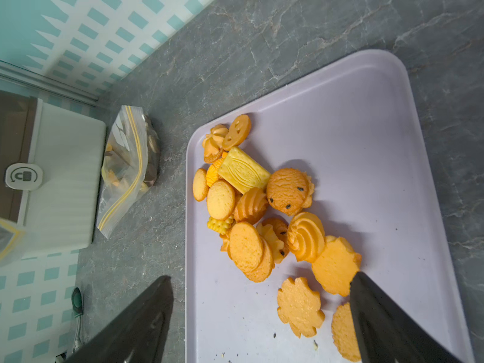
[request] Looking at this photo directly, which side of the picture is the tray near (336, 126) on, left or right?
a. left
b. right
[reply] b.
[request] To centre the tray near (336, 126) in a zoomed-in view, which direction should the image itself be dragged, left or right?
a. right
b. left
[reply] b.
